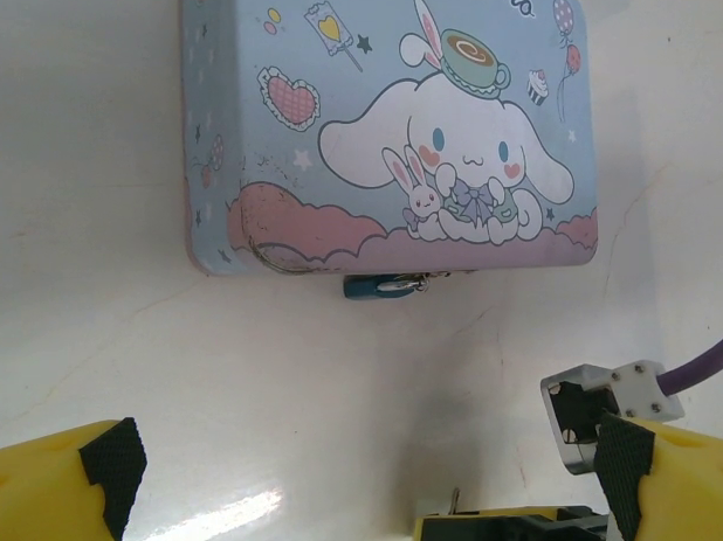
Query: How much farther away does the padlock seen at (381, 286) sit than the pale blue cartoon tin seen at (381, 132)? Reply in plain English.
Result: I'd say 2.0 inches.
Query: How much farther away does the spot at (608, 129) sit than the spot at (264, 408)? Reply in plain English.
Result: I'd say 6.9 inches.
Query: How much farther away does the spot at (406, 375) sit than the spot at (328, 99)? Reply in plain English.
Result: I'd say 4.2 inches.
Query: Please identify which of the spot at (455, 436) and the spot at (283, 431) is nearest the camera. Reply in plain English.
Result: Going with the spot at (283, 431).
Query: please estimate depth for the spot at (579, 520)
Reply in plain English.
Result: Around 7.6 inches.
